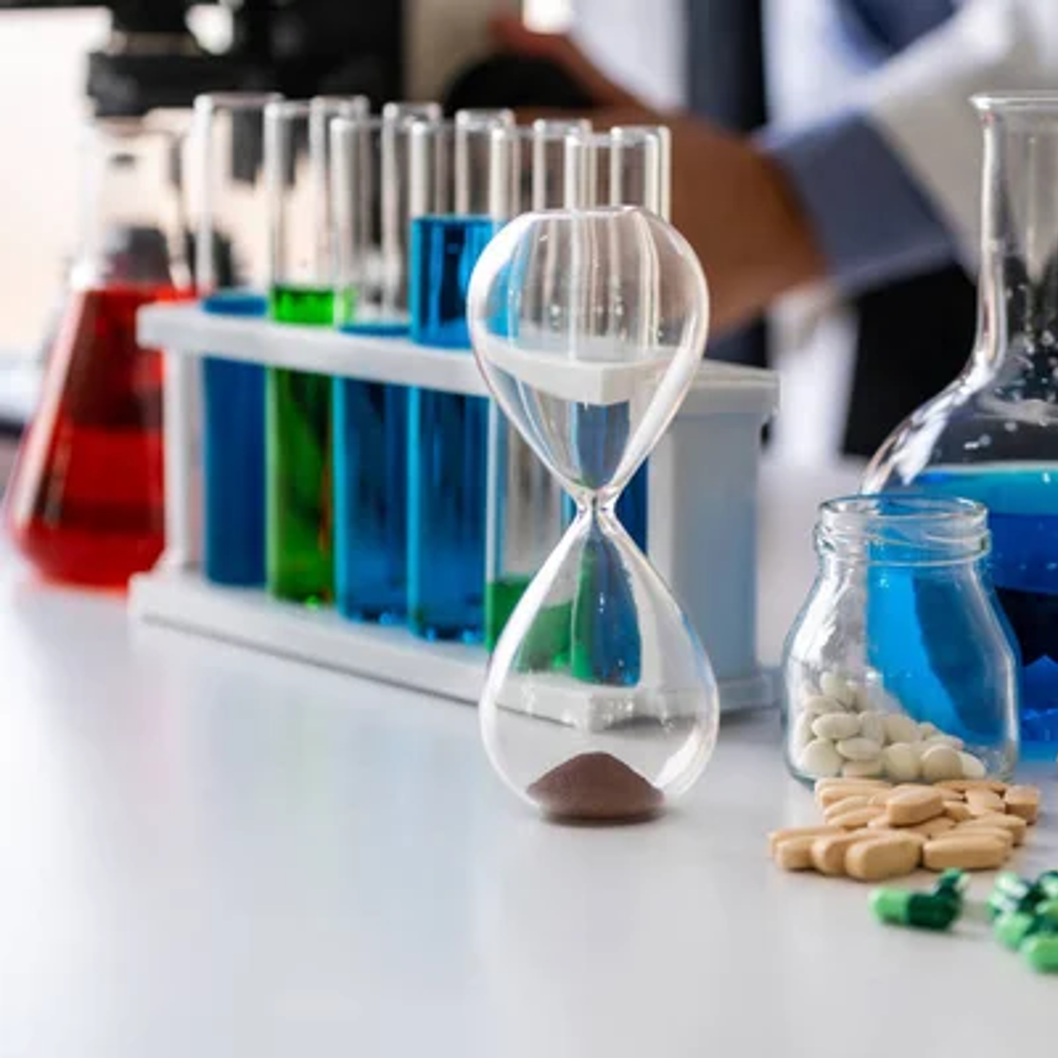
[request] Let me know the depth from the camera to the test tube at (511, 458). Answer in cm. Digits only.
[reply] 91.0
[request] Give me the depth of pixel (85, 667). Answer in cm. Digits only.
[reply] 96.7
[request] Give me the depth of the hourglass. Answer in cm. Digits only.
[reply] 82.2
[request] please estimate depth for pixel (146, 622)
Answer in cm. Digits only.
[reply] 102.0
